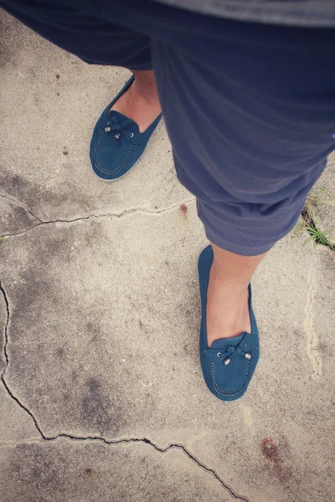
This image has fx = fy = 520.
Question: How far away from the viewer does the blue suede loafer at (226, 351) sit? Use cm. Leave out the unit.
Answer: 78.6

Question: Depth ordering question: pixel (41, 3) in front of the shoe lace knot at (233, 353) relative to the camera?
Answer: Yes

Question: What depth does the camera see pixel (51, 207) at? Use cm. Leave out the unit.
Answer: 85.4

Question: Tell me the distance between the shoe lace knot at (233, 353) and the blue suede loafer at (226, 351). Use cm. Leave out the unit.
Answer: 1.1

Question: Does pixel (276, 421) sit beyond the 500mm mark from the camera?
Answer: Yes

